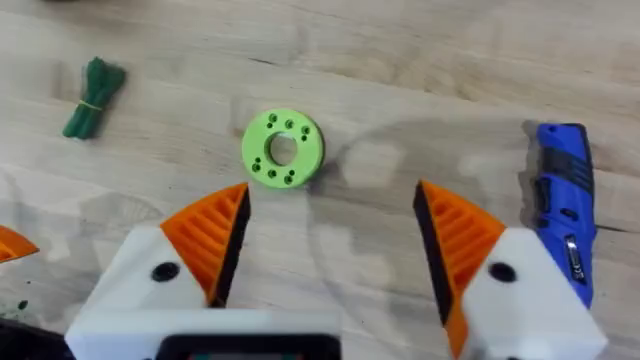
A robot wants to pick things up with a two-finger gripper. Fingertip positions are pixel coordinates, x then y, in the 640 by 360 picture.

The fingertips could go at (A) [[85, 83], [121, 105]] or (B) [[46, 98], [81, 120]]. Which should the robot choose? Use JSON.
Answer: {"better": "A", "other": "finger_hits_object"}

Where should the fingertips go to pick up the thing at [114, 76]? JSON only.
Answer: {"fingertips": [[82, 78], [124, 106]]}

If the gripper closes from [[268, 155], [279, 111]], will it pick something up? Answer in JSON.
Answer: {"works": false, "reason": "too_narrow"}

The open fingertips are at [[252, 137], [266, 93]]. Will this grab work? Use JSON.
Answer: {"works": false, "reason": "finger_hits_object"}

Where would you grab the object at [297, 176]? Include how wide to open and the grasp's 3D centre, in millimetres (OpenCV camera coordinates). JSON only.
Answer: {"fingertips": [[285, 146], [290, 101]], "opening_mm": 51, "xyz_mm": [-42, -57, 411]}

